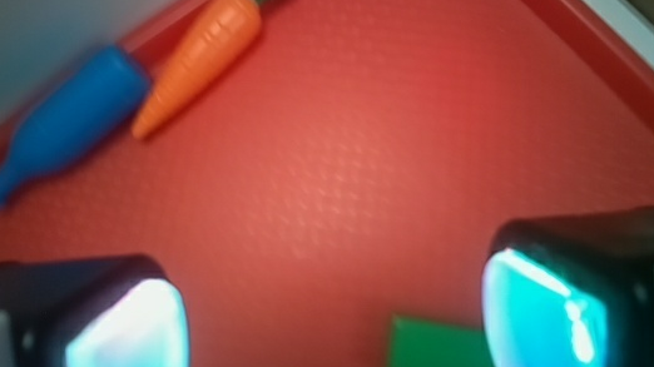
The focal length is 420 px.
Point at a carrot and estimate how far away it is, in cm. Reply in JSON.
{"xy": [226, 29], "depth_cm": 23.1}
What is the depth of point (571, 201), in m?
0.219
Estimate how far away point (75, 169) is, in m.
0.229
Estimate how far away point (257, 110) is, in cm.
23.7
